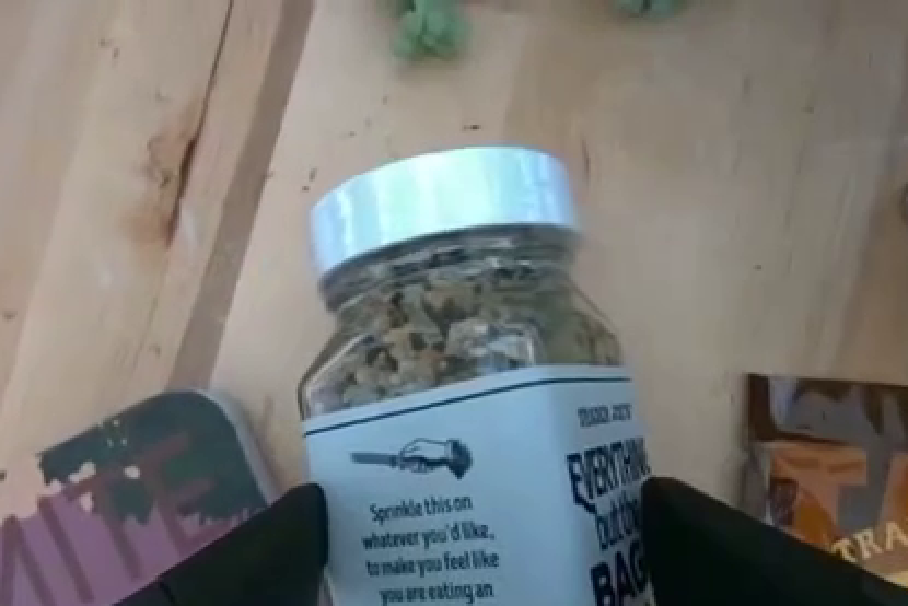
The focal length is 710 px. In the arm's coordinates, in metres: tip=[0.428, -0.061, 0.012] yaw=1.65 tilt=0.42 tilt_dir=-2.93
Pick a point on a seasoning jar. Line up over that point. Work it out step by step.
Seasoning jar: at (467, 390)
Spot straight below the gripper: (483, 524)
Gap right in the image ≈ -0.002 m
Gap up in the image ≈ 0.019 m
Image right, in the arm's axes = (cos(yaw), sin(yaw)) = (cos(1.65), sin(1.65)) = (-0.079, 0.997)
Image up, in the arm's axes = (-sin(yaw), cos(yaw)) = (-0.997, -0.079)
Move = gap right × image right + gap up × image up = -0.002 × (-0.079, 0.997) + 0.019 × (-0.997, -0.079) = (-0.019, -0.003) m
Goal = tip + move = (0.428, -0.061) + (-0.019, -0.003) = (0.409, -0.064) m
Distance to move = √((-0.019)² + (-0.003)²) = 0.019 m
Lined up before moving (within 0.02 m)? 0.019 < 0.02, so yes
